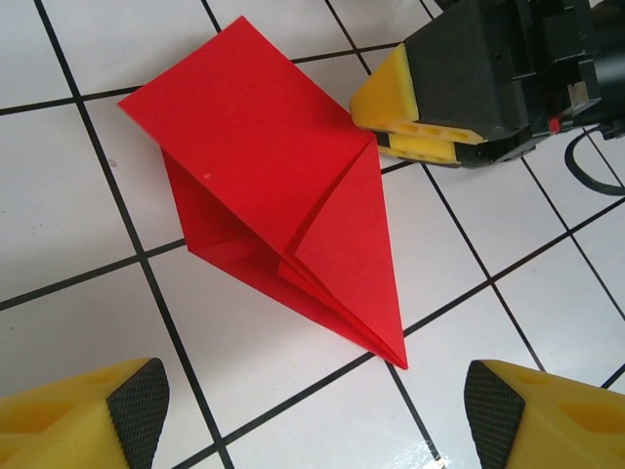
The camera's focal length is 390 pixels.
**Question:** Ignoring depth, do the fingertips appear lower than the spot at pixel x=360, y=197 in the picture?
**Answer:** Yes

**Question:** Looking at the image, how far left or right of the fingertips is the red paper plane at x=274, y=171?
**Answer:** Left by 2.1 centimeters

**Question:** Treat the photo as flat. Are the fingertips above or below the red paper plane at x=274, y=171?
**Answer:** Below

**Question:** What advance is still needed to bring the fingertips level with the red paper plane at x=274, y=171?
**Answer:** 12.6 centimeters

